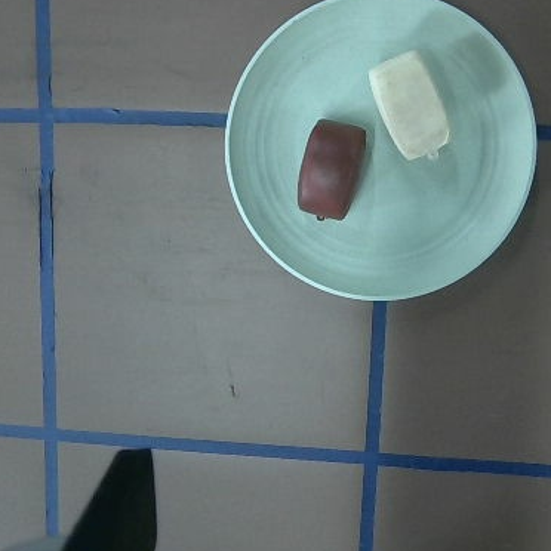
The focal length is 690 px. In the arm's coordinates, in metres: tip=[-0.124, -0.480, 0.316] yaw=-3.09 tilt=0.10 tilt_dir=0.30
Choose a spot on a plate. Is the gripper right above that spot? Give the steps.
Plate: pixel (425, 221)
Where the gripper would land: (367, 241)
Gap right in the picture ≈ 0.040 m
Gap up in the picture ≈ 0.014 m
Picture right, in the arm's axes = (cos(yaw), sin(yaw)) = (cos(-3.09), sin(-3.09)) = (-0.999, -0.052)
Picture up, in the arm's axes = (-sin(yaw), cos(yaw)) = (0.052, -0.999)
Move = gap right · picture right + gap up · picture up = 0.040 · (-0.999, -0.052) + 0.014 · (0.052, -0.999) = (-0.039, -0.016) m
New position = tip + move = (-0.124, -0.480) + (-0.039, -0.016) = (-0.163, -0.496) m
Distance to move = √((-0.039)² + (-0.016)²) = 0.042 m
Lined up (within 0.02 m)? 0.042 ≥ 0.02, so no
